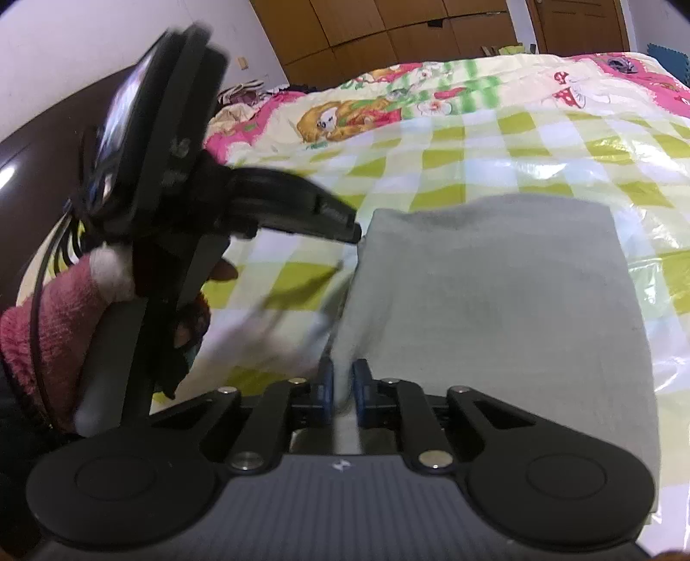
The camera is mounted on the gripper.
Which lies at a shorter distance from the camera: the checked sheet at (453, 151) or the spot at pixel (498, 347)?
It looks like the spot at pixel (498, 347) is nearer.
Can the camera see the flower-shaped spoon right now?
no
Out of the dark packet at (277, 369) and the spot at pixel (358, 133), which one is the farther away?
I can't tell, because I don't see any dark packet.
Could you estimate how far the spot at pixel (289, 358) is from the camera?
It's about 22.8 cm away.
